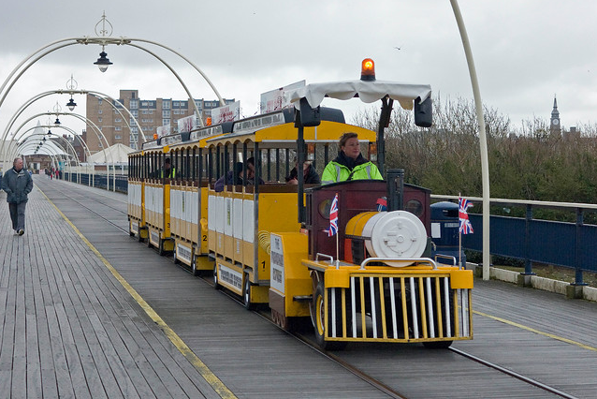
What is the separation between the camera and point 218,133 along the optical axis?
1566 cm

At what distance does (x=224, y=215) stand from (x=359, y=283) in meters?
5.33

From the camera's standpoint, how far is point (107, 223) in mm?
33683

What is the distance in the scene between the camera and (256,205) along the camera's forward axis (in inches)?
487

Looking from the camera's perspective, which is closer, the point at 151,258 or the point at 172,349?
the point at 172,349

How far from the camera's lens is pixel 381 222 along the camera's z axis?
31.4 feet

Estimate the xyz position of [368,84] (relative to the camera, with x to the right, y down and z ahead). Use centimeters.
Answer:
(78, -128, 1055)

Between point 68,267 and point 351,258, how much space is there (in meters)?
9.23

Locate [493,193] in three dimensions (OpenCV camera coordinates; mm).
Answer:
(5299, -165, 25630)

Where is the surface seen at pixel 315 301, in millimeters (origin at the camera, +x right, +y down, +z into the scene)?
(185, 1084, 10096)

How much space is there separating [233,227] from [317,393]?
5969mm

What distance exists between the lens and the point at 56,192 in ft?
245

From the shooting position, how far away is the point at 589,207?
1394 centimetres

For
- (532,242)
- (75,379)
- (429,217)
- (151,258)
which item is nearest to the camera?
(75,379)

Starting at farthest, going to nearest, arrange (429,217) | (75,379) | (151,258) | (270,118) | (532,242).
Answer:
(151,258)
(532,242)
(270,118)
(429,217)
(75,379)

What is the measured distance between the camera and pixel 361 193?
10.5m

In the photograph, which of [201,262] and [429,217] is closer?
[429,217]

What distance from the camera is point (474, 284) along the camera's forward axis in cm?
1632

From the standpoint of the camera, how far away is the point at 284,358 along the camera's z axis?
31.4 feet

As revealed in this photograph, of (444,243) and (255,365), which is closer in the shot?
(255,365)

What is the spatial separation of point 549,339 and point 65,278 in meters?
8.86

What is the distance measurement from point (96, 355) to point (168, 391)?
184cm

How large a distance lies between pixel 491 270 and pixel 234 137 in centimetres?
596
